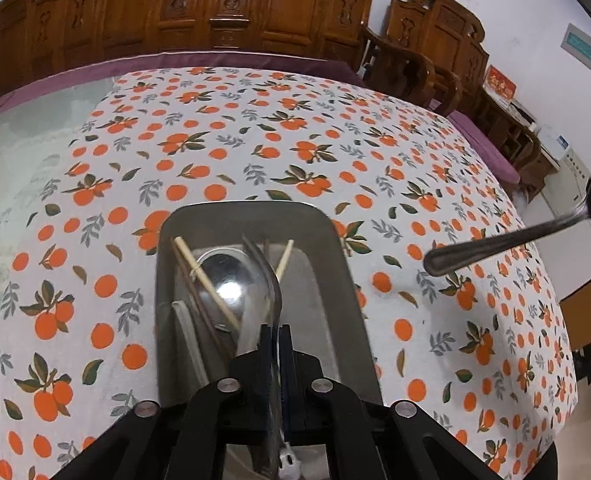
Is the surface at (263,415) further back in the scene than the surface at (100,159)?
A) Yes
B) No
B
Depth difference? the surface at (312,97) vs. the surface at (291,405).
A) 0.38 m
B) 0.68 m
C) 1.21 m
A
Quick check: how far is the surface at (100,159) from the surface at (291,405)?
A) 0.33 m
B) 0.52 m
A
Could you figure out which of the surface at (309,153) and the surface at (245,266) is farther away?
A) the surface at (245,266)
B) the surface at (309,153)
B
